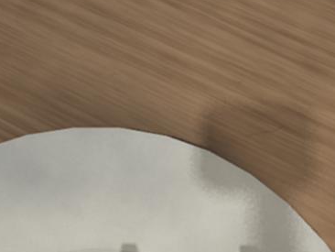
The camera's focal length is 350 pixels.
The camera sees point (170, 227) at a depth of 7 inches.
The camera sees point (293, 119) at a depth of 8 inches.
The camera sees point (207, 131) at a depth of 8 inches.
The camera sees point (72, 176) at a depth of 6 inches.
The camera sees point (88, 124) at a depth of 7 inches.
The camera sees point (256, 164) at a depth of 7 inches.
